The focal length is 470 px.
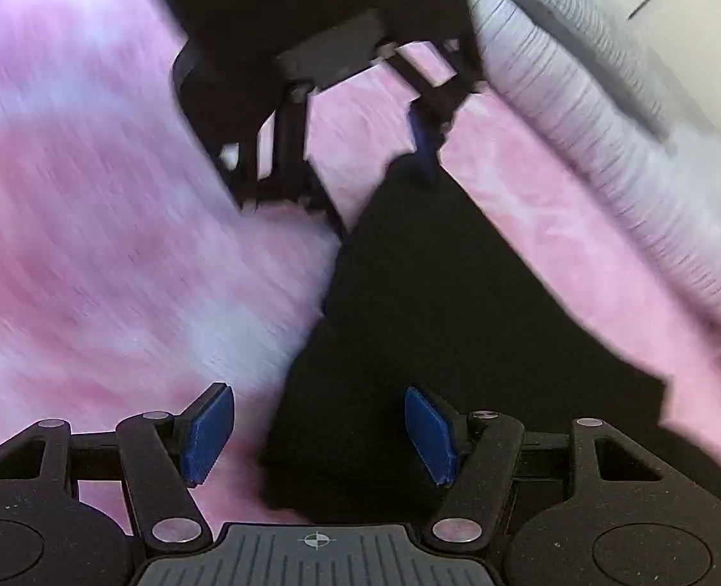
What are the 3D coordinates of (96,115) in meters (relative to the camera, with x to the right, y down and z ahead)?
(-0.136, -0.093, 0.210)

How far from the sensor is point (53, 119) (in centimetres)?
19.5

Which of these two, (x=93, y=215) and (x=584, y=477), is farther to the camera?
(x=93, y=215)

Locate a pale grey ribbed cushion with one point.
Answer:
(592, 91)

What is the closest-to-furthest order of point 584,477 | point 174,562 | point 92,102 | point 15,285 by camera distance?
1. point 174,562
2. point 584,477
3. point 15,285
4. point 92,102

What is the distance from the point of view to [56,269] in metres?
0.166

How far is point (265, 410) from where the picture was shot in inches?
7.25

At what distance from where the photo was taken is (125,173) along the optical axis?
206mm

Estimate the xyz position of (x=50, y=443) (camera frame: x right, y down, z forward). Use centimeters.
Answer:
(-5.6, 2.9, 7.1)

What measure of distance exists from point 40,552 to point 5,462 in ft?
0.106

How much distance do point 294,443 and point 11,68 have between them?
246 millimetres

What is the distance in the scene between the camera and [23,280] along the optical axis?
0.508 ft

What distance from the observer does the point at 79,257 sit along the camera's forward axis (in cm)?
17.4

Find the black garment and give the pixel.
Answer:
[445,316]

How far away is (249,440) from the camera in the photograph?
171 millimetres

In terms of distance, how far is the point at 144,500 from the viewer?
61 millimetres

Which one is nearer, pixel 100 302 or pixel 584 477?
pixel 584 477

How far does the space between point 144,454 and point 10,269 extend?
0.134 m

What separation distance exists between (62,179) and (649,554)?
238 mm
